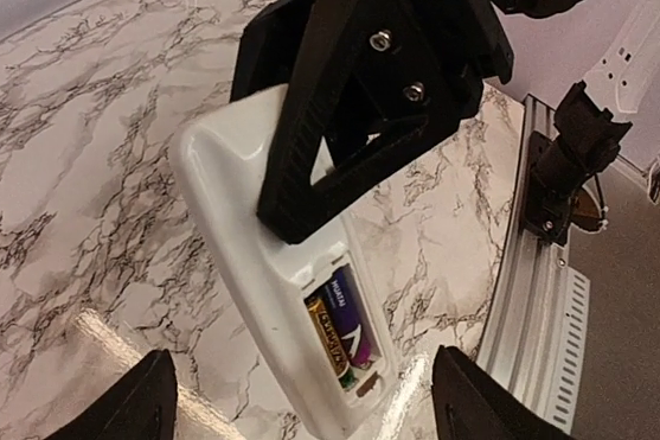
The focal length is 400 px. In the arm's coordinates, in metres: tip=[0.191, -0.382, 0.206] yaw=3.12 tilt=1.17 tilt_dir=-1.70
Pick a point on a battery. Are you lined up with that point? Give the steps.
Battery: pixel (318, 310)
Spot straight below the gripper: (281, 393)
Offset right in the image: about 0.008 m
Offset up in the image: about 0.023 m
Image right, in the arm's axes = (cos(yaw), sin(yaw)) = (cos(3.12), sin(3.12)) = (-1.000, 0.022)
Image up, in the arm's axes = (-sin(yaw), cos(yaw)) = (-0.022, -1.000)
Move = offset right * image right + offset up * image up = 0.008 * (-1.000, 0.022) + 0.023 * (-0.022, -1.000) = (-0.009, -0.023) m
New position = tip + move = (0.191, -0.382) + (-0.009, -0.023) = (0.182, -0.405) m
Distance to move = sqrt((-0.009)^2 + (-0.023)^2) = 0.025 m
Lined up (within 0.02 m)? 0.025 >= 0.02, so no
